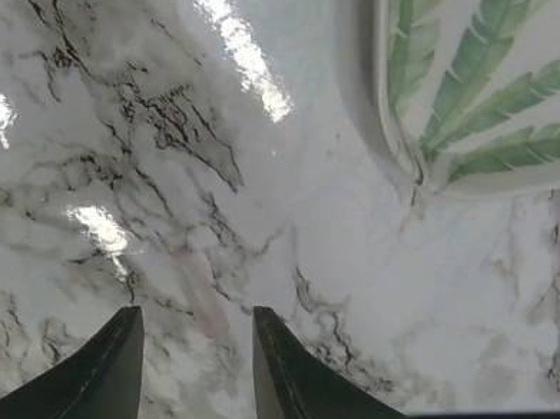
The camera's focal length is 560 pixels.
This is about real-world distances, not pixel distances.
distance from the spot at [347, 169] to the spot at [119, 175] ... 7.5 centimetres
the spot at [138, 87] vs the spot at [122, 301] farther ... The spot at [122, 301]
camera range to the spot at [66, 105] ... 15.8 centimetres
dist the spot at [194, 122] to the spot at [122, 301] ... 6.8 centimetres
depth at the spot at [119, 175] ... 17.1 centimetres
